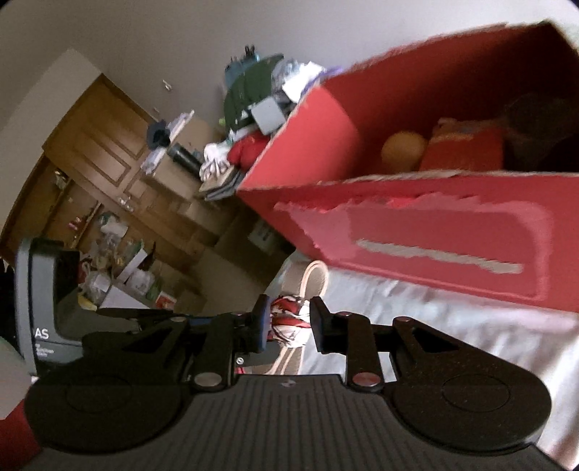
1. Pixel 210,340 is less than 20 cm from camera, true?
yep
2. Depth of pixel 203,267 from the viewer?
roughly 232.8 cm
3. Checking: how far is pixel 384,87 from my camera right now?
roughly 25.5 cm
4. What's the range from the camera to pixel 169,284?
roughly 201.3 cm
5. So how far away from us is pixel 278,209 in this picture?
roughly 21.5 cm
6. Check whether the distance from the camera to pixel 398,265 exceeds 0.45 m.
nope
